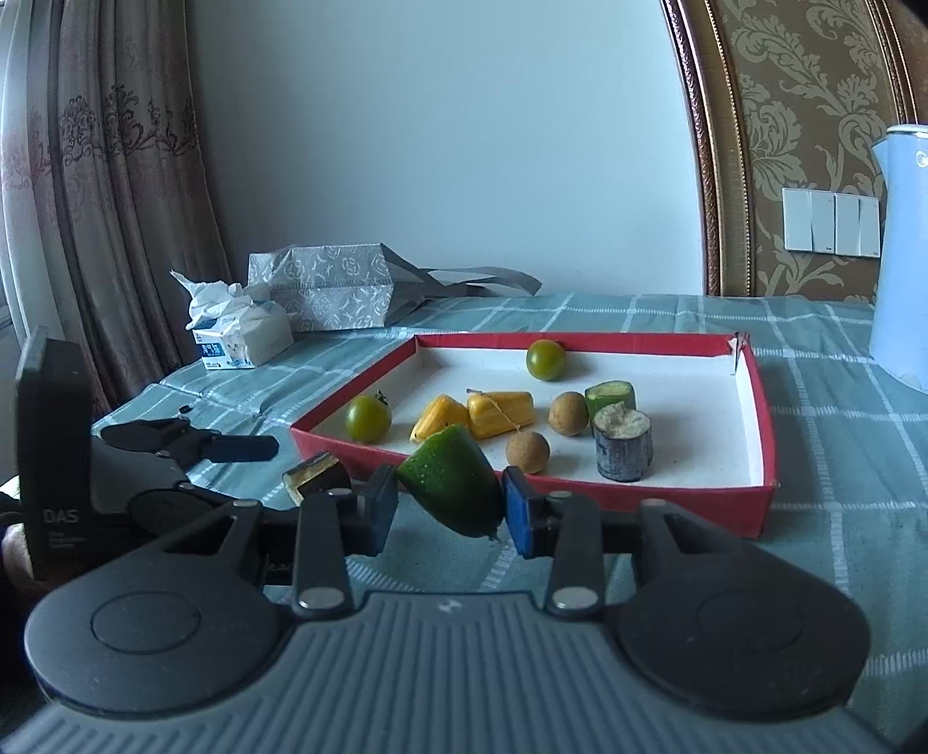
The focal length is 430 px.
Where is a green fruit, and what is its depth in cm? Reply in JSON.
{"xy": [449, 475], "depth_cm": 12.3}
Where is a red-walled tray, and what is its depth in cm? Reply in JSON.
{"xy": [700, 394], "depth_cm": 28.8}
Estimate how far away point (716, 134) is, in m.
0.440
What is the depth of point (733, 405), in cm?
26.6
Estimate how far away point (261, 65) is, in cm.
84.8
